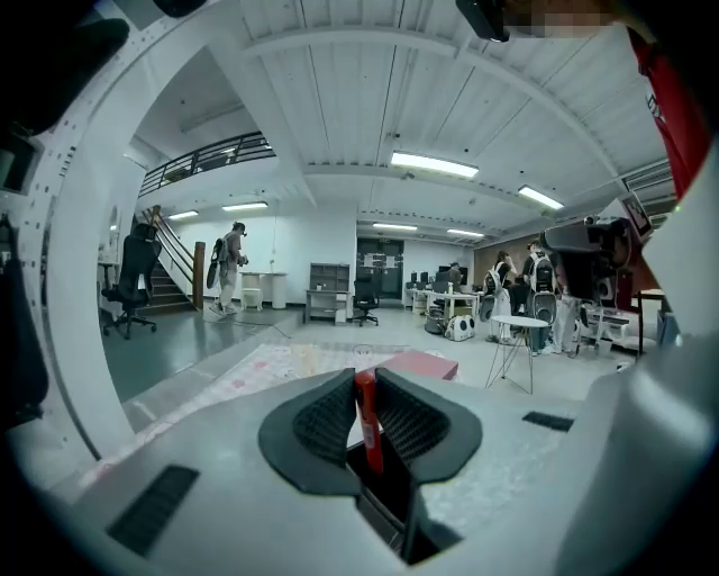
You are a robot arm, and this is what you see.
Question: Does the camera see the red marker at [367, 420] at a greater distance than point [362, 305]? Write 1 for yes and 0 for no.
Answer: 0

Question: Give the 3D distance separating the red marker at [367, 420] and point [454, 322]. Answer in m.
Answer: ~3.15m

Question: So how far is point [289, 262] from point [425, 344] in m?
Answer: ~3.34m

Question: distance camera point [298, 252]
Answer in m.
Answer: ~3.80m

Question: What is the direct line distance between point [411, 199] and point [298, 252] in m?
Answer: ~2.97m

Question: What distance is point [425, 344] from the camera at in m?
Answer: ~2.60m

